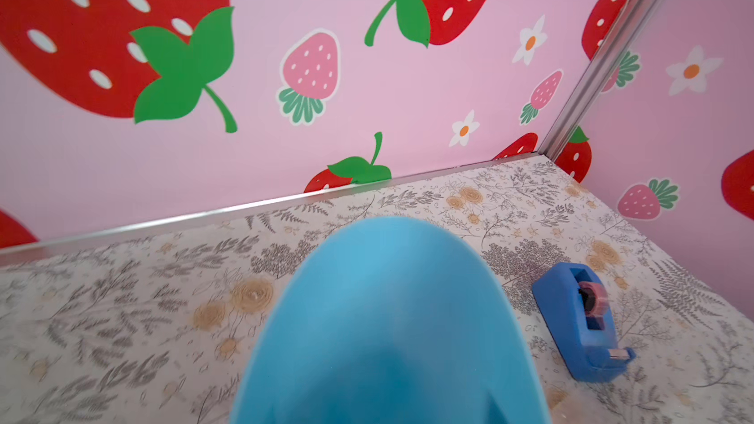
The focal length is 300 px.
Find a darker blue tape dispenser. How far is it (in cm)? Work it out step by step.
Position in the image: (583, 321)
Edge pixels: (552, 337), (611, 310)
Span in pixels = sqrt((611 - 552)^2 + (337 - 310)^2) = 65 px
Physical span: about 6.5 cm
Depth = focal length * physical span / span in pixels = 300 * 6.5 / 65 = 30.0 cm
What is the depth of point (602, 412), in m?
0.292
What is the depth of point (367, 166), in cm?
45.2
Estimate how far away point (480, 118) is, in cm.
50.5
